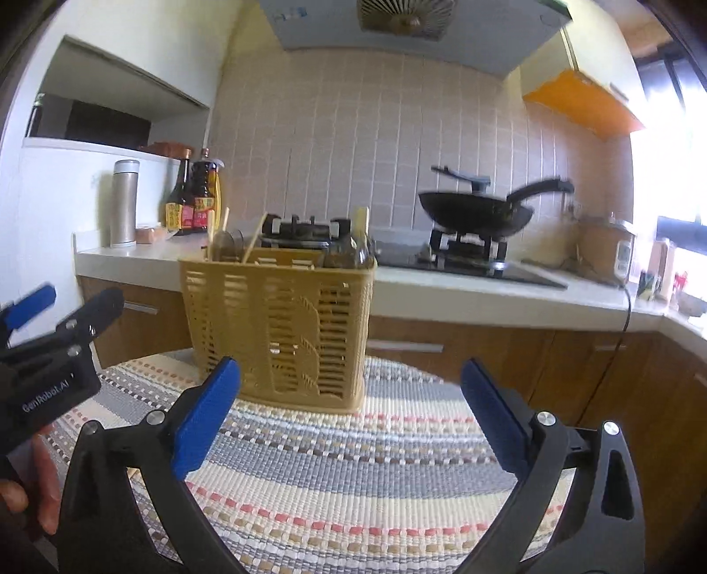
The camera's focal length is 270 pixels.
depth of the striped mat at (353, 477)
Approximately 175 mm.

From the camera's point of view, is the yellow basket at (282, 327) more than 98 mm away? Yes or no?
Yes.

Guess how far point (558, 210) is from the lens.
Approximately 856 mm.

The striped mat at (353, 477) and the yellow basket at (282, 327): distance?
Approximately 138 mm.

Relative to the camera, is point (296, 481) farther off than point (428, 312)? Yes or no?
No.

